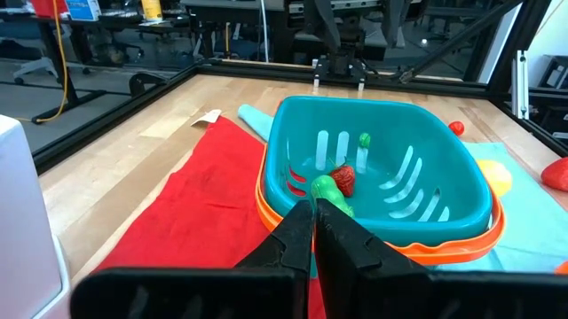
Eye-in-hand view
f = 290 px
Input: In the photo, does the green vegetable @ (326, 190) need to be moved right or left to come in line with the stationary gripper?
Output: Left
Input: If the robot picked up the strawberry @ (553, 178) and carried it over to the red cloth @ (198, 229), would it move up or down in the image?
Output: Down
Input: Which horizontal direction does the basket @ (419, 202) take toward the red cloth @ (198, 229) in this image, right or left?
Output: Left
